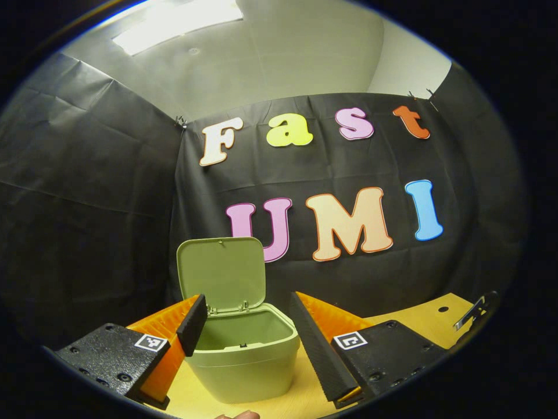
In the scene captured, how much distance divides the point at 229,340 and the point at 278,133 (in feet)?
3.19

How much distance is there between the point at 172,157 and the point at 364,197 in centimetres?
102.0

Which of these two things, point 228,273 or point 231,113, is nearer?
point 228,273

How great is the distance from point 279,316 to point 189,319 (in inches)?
11.96

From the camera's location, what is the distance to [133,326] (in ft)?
0.19

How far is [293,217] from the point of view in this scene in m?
0.76

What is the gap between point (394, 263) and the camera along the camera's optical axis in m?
0.62

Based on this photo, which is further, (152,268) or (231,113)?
(231,113)

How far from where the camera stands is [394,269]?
24.28 inches

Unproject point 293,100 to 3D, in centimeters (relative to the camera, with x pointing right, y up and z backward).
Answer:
(11.4, 70.3, -88.4)

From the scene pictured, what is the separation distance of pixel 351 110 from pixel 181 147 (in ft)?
3.36

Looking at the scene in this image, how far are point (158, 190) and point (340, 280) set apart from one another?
0.96 meters

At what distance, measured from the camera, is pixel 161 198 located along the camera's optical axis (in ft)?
2.60

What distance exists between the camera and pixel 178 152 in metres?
0.96

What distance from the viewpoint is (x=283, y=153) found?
2.727 feet

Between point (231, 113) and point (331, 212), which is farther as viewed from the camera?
point (231, 113)

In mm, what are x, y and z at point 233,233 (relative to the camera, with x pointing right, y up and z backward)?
(-200, -121, -799)

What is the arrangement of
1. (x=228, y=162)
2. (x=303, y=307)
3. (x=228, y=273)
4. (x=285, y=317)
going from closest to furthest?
(x=303, y=307) < (x=285, y=317) < (x=228, y=273) < (x=228, y=162)

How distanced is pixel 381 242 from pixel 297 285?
1.295 feet

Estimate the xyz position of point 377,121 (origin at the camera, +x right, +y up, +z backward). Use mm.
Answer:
(526, 499, -742)

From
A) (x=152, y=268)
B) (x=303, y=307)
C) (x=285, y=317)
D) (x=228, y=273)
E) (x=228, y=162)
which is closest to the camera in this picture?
(x=303, y=307)

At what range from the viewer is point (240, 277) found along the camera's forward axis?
0.38 m

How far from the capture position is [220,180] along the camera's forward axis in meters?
0.87
